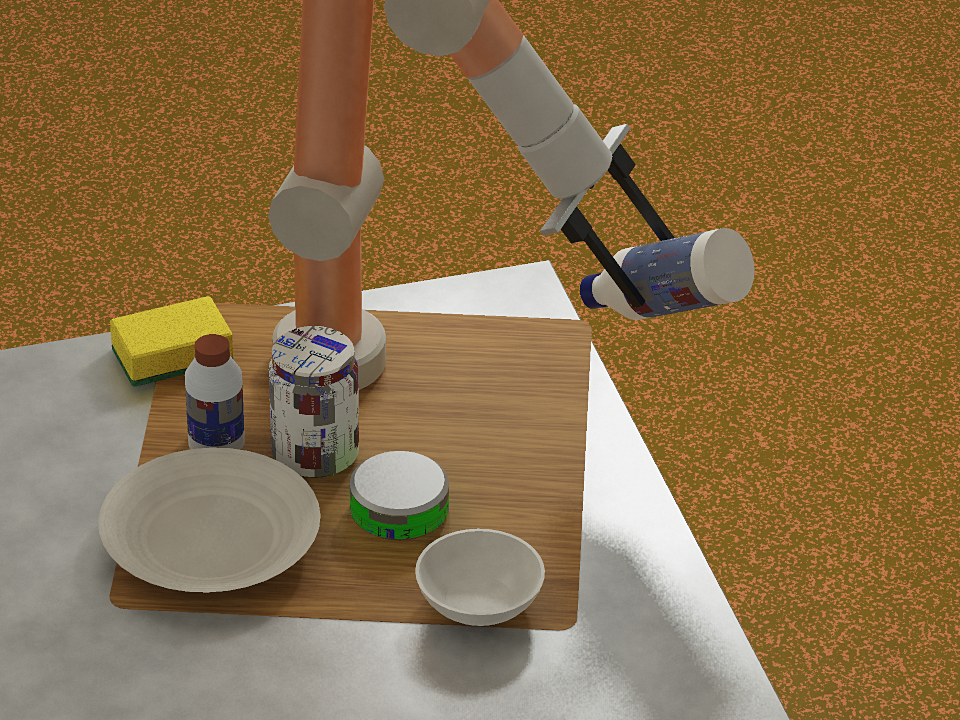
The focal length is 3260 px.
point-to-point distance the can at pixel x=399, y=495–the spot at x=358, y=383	0.19m.
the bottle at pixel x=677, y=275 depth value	2.74m.
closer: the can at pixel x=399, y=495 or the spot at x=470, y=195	The can at pixel x=399, y=495.
